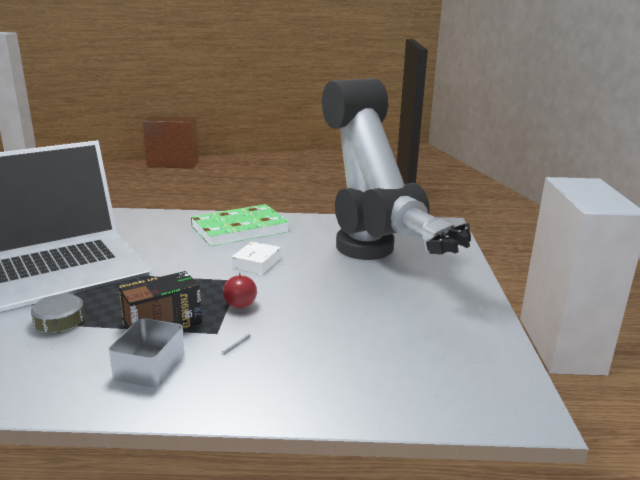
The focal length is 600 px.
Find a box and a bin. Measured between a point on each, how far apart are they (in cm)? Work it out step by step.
Box: at (162, 300), depth ≈ 101.4 cm
Bin: at (147, 344), depth ≈ 100.6 cm
Offset across the image ≈ 7.6 cm
Depth offset = 101.4 − 100.6 = 0.8 cm
Straight-line distance = √(offset across the image² + depth offset²) = √(7.6² + 0.8²) = 7.6 cm
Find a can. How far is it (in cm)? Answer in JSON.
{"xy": [57, 313], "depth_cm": 102.7}
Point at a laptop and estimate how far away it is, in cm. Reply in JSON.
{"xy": [58, 226], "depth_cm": 134.1}
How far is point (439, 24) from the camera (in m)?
4.67
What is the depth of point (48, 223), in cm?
132.9
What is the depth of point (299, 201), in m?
3.65
